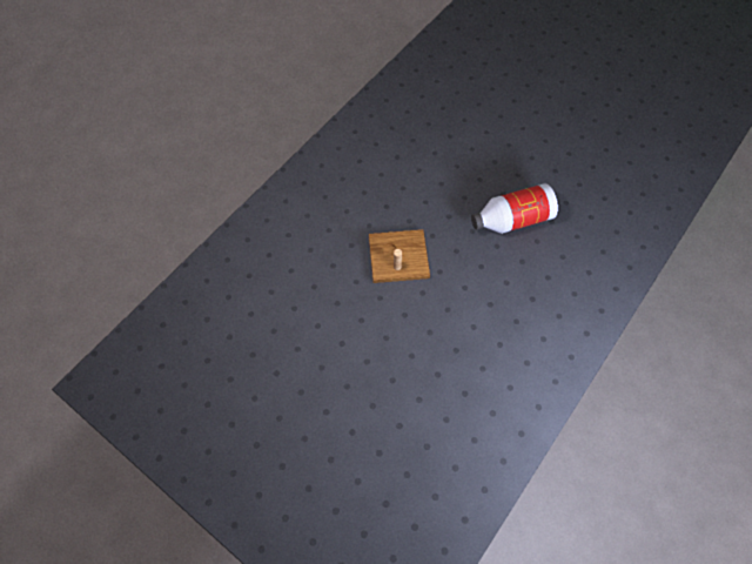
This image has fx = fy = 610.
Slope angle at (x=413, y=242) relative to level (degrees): 0°
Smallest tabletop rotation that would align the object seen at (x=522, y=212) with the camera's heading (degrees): 72°
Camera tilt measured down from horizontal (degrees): 63°
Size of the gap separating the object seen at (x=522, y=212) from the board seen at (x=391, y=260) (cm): 9 cm
